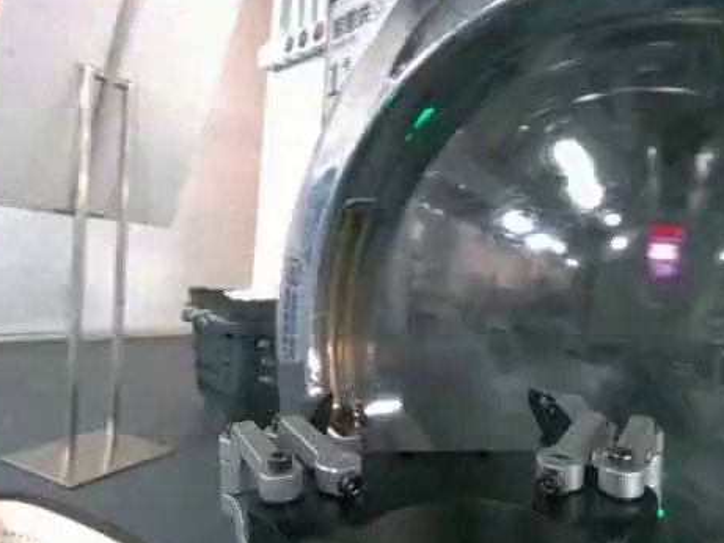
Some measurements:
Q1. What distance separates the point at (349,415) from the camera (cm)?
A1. 46.0 cm.

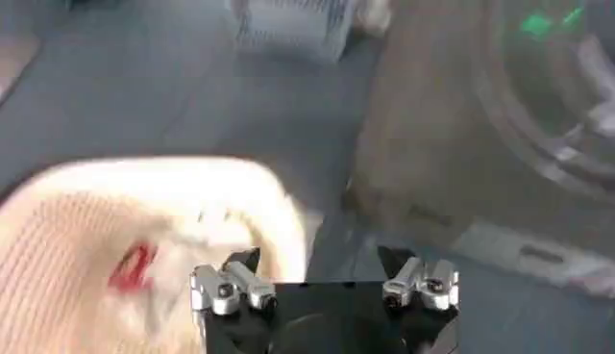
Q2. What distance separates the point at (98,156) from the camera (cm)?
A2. 77.8 cm.

